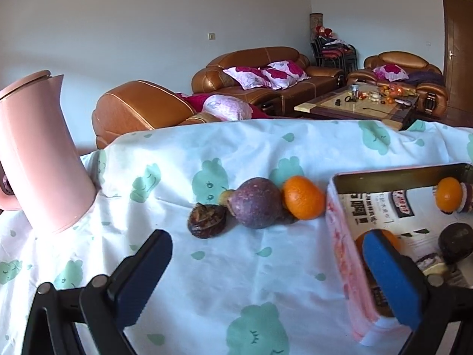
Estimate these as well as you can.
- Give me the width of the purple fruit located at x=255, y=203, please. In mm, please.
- My estimate is 47mm.
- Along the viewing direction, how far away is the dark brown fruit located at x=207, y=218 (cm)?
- Roughly 21.5cm.
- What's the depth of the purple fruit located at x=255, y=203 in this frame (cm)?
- Its depth is about 20.2cm.
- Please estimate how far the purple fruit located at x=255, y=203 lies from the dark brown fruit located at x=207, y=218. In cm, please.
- approx 5.2cm
